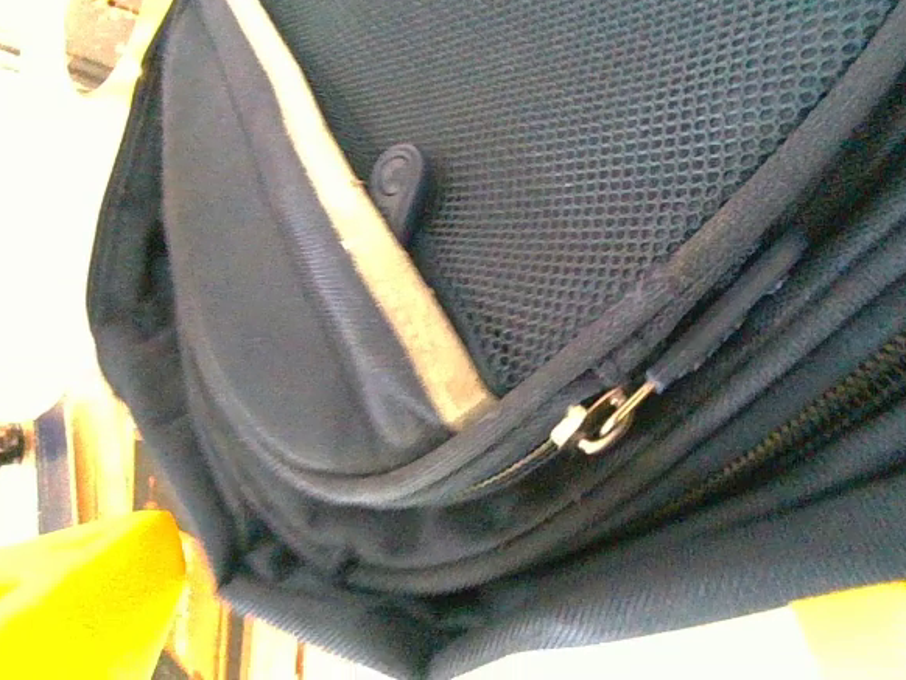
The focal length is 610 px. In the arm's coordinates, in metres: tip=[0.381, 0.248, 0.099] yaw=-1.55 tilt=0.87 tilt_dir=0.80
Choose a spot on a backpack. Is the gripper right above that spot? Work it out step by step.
Backpack: pixel (634, 380)
Going straight down, the gripper lands at: (550, 529)
Error right in the image ~ 0.018 m
Error up in the image ~ 0.026 m
Image right, in the arm's axes = (cos(yaw), sin(yaw)) = (cos(-1.55), sin(-1.55)) = (0.021, -1.000)
Image up, in the arm's axes = (-sin(yaw), cos(yaw)) = (1.000, 0.021)
Move = error right * image right + error up * image up = 0.018 * (0.021, -1.000) + 0.026 * (1.000, 0.021) = (0.026, -0.017) m
Goal = tip + move = (0.381, 0.248) + (0.026, -0.017) = (0.407, 0.231) m
Length of the move = sqrt(0.026**2 + (-0.017)**2) = 0.031 m
Lined up (within 0.02 m)? 0.031 >= 0.02, so no
